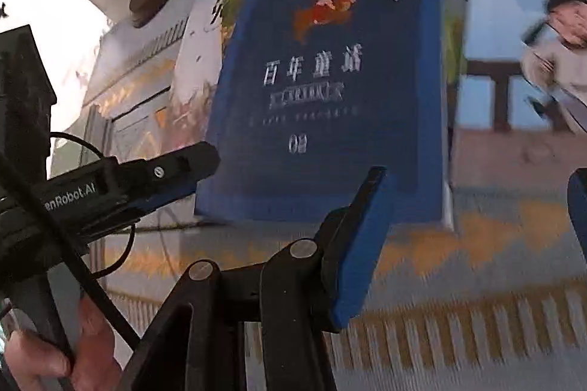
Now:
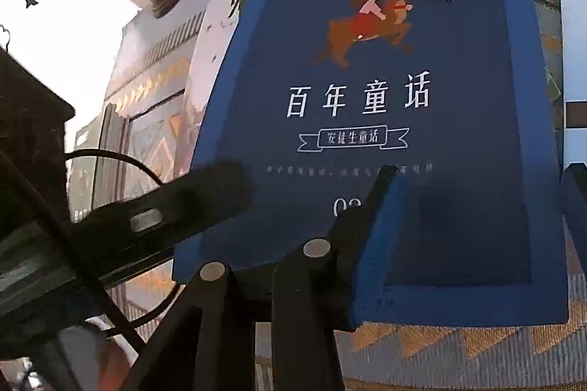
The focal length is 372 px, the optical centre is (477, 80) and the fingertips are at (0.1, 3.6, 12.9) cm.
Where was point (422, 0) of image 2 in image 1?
out of view
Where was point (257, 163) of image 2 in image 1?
[241, 122]
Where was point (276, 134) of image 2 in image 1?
[255, 98]
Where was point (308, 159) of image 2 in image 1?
[275, 112]
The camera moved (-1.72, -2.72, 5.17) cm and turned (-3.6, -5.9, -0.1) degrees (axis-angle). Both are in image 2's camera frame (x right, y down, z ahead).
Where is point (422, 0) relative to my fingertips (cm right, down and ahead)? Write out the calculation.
Match in image 1: out of view, so can't triangulate
Depth by eye ≈ 17.5 cm
Right of the camera ≈ -2.7 cm
Down from the camera ≈ -3.9 cm
From the fingertips = (right, down, depth) - fingertips = (-2.7, -3.9, 17.5) - (0.1, 3.6, 12.9) = (-2.8, -7.5, 4.6) cm
Between the fingers? no
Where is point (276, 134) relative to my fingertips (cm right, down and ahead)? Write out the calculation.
Match in image 1: (255, 98)
Lens distortion: large, but it mostly cancels out here
Corrected for the turn = (255, 98) rotated by (3.6, 5.9, 0.1) degrees = (304, 74)
Shift in y = 74 - 134 = -60 px
Pixels from centre = 74 - 80 = -6 px
Depth = (focal length * move down - pixels from centre * move ahead) / shift = (372 * (-2.72) - (-6) * 5.17) / (-60) = (-1011.84 - (-31.02)) / (-60) = -980.82 / (-60) = 16.3 cm
Right of the camera ≈ -9.9 cm
Down from the camera ≈ 2.6 cm
From the fingertips = (right, down, depth) - fingertips = (-9.9, 2.6, 16.3) - (0.1, 3.6, 12.9) = (-10.0, -1.0, 3.4) cm
Between the fingers? no
